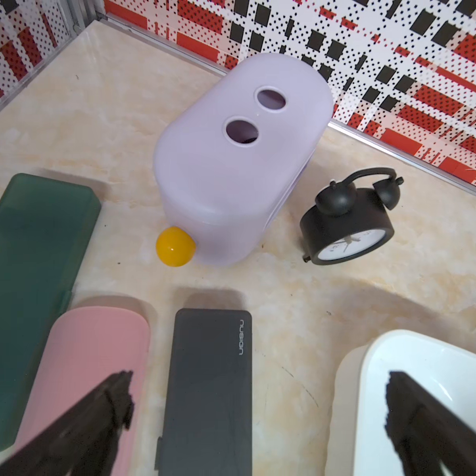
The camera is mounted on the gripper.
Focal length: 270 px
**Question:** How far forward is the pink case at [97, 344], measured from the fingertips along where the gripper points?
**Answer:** 10.0 cm

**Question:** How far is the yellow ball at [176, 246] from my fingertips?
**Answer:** 13.7 cm

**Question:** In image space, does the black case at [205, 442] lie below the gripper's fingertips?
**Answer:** Yes

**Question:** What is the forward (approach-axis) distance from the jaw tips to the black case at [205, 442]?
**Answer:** 5.2 cm

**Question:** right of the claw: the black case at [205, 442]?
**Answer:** No

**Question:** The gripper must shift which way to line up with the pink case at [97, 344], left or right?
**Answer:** Left

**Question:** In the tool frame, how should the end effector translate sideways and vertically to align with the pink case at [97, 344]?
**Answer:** Left 13.4 cm; down 9.1 cm

